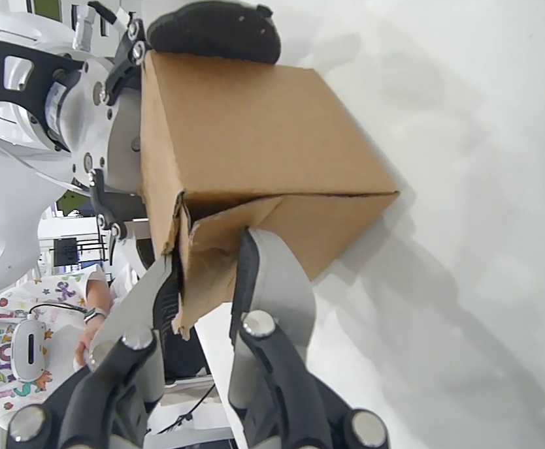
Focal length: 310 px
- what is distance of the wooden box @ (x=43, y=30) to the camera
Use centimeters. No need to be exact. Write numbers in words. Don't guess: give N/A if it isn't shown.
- N/A
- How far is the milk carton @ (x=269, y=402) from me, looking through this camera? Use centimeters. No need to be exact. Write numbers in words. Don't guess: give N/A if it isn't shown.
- N/A
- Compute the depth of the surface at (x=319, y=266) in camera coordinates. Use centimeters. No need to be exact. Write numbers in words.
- seventeen centimetres
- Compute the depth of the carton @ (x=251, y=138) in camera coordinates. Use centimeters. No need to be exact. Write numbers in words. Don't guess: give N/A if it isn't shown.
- twelve centimetres
